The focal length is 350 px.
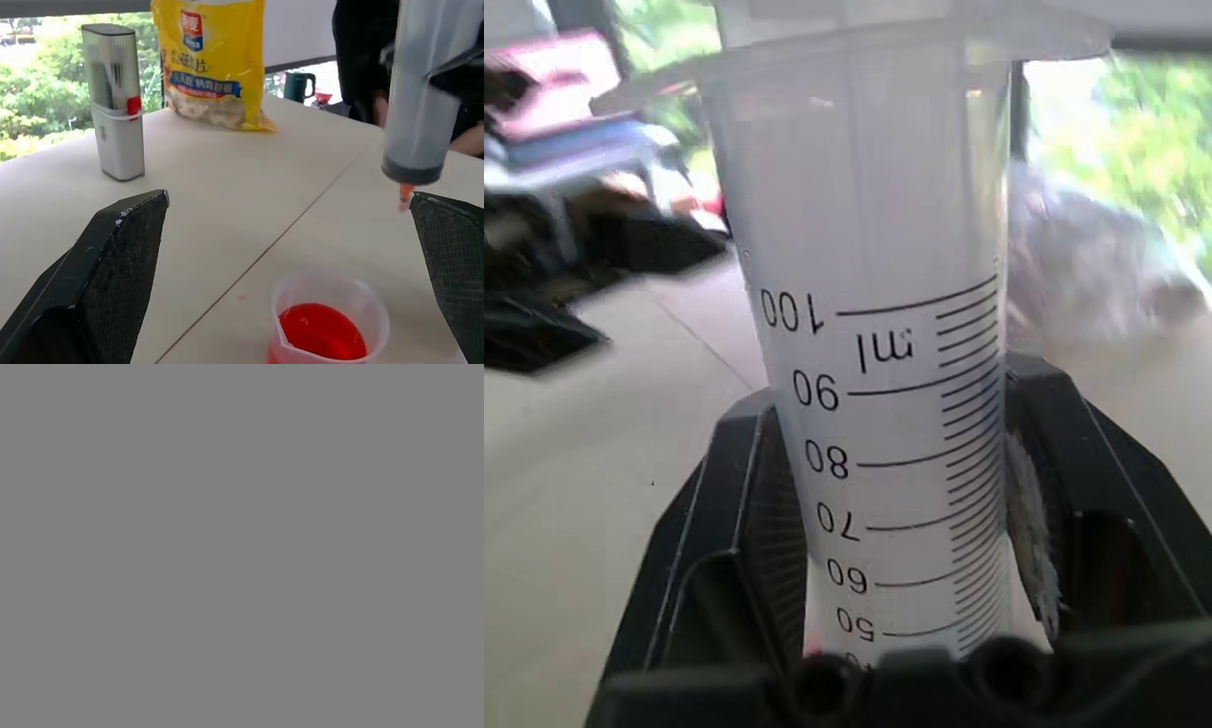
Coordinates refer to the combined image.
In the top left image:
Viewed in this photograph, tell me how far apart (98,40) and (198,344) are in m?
0.343

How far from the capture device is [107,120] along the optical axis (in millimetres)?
445

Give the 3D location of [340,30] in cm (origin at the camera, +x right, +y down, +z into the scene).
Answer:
(29.4, -45.5, 102.9)

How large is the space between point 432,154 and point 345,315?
0.133 m

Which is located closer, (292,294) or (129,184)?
(292,294)

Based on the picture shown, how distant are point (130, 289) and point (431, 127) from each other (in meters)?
0.181

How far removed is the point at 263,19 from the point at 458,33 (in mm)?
454

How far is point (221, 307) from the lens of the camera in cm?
31.8

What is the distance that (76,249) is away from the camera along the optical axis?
68 millimetres

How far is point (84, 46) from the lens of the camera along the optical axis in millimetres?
424

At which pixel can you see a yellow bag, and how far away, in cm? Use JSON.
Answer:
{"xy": [208, 42], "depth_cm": 57.4}

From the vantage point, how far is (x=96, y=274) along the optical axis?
63 millimetres

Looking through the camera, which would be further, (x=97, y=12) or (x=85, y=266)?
(x=97, y=12)

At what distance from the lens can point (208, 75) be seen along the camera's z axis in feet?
1.967

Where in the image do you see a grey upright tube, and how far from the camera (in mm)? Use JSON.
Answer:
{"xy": [115, 102], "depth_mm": 434}

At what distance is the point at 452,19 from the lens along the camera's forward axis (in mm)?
159

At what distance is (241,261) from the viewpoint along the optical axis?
0.368 meters

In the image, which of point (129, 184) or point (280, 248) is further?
point (129, 184)

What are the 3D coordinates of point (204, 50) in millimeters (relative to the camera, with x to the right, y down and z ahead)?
(-62, -218, 579)
